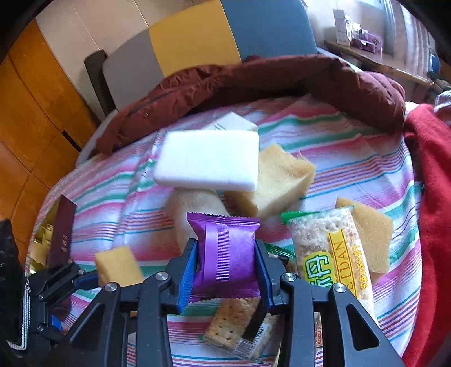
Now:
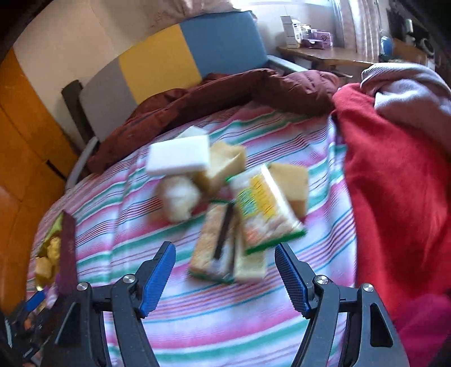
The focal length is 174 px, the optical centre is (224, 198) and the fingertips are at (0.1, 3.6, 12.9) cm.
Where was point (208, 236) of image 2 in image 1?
[244, 301]
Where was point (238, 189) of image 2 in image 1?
[307, 247]
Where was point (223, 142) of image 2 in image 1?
[278, 147]
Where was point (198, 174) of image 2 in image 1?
[236, 193]
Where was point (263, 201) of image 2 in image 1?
[346, 283]
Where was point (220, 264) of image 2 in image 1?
[252, 347]
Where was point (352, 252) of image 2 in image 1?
[404, 341]
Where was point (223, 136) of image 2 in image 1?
[274, 135]
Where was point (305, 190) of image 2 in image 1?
[387, 258]
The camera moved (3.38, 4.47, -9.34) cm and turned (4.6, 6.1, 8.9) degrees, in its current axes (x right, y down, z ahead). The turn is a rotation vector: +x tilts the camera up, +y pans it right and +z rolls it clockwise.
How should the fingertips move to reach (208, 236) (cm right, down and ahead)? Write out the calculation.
Same point in image 1: (244, 301)
Lens distortion: too large to triangulate
Estimated depth ≈ 21.0 cm
Right of the camera = (x - centre x) · depth / focal length = (208 - 224) · 21.0 / 174 = -1.9 cm
Down from the camera = (y - centre y) · depth / focal length = (236 - 198) · 21.0 / 174 = 4.6 cm
From the fingertips = (right, down, depth) - fingertips = (-1.9, 4.6, 21.0) - (0.1, 3.6, 12.9) = (-2.0, 1.0, 8.1) cm
Between the fingers? no
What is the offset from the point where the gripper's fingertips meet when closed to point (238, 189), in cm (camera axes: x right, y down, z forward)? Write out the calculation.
Same point in image 1: (307, 247)
Lens distortion: significant, but it mostly cancels in the depth
With the camera's turn undone = (307, 247) rotated by (-4.6, -6.1, -8.9) degrees = (294, 248)
Parallax in y = 248 - 189 = 59 px
Pixels from centre = 248 - 198 = 50 px
Depth = (focal length · move down - pixels from centre · move ahead) / parallax = (174 · 4.47 - 50 · (-9.34)) / 59 = (777.78 - (-467)) / 59 = 1244.78 / 59 = 21.1 cm
Right of the camera = (x - centre x) · depth / focal length = (238 - 224) · 21.1 / 174 = 1.7 cm
Down from the camera = (y - centre y) · depth / focal length = (189 - 198) · 21.1 / 174 = -1.1 cm
From the fingertips = (right, down, depth) - fingertips = (1.7, -1.1, 21.1) - (0.1, 3.6, 12.9) = (1.6, -4.7, 8.2) cm
Between the fingers? no
